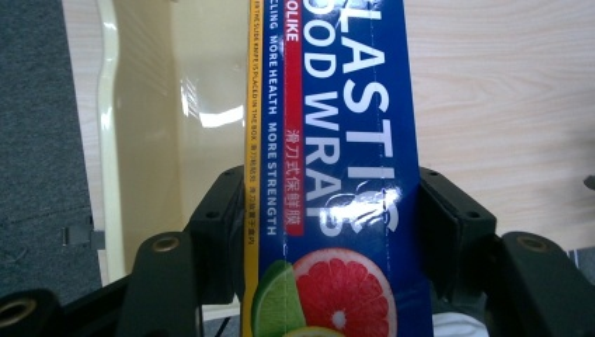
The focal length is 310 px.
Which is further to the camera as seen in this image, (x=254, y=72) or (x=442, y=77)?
(x=442, y=77)

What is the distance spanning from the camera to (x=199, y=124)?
0.34 m

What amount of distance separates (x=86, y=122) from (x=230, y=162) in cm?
15.4

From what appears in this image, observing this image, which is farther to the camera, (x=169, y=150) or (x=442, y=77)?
(x=442, y=77)

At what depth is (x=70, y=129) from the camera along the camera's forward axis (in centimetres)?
87.2

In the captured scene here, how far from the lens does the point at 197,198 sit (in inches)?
13.37

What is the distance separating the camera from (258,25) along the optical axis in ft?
0.32

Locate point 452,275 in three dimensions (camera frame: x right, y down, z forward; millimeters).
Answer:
(38, 26, 74)

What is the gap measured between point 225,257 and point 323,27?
0.08 metres

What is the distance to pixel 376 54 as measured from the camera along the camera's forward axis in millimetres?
100

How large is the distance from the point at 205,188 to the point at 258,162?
272 millimetres

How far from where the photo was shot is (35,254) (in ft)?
2.86

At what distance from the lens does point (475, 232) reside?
0.232ft

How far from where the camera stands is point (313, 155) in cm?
8.9

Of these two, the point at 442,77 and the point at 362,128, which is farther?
the point at 442,77

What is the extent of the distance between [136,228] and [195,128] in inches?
6.04

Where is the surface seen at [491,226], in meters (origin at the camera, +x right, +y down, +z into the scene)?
(0.045, 0.014, 0.071)

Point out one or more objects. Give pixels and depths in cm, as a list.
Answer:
- box (337, 174): 8.9 cm
